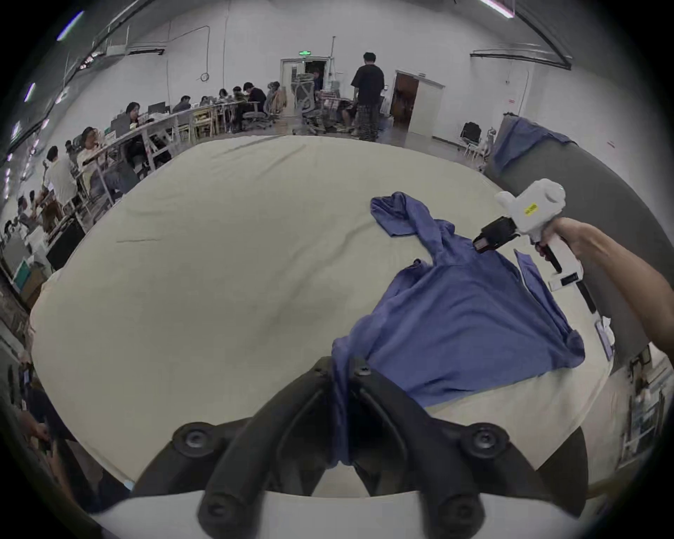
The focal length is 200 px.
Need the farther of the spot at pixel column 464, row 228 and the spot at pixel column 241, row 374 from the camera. The spot at pixel column 464, row 228
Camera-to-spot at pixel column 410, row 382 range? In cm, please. About 16.5 cm
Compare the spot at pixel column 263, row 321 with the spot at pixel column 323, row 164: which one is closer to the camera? The spot at pixel column 263, row 321
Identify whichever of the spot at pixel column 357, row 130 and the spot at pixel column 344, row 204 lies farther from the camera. The spot at pixel column 357, row 130
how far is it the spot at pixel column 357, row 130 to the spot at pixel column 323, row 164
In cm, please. About 321.5 cm
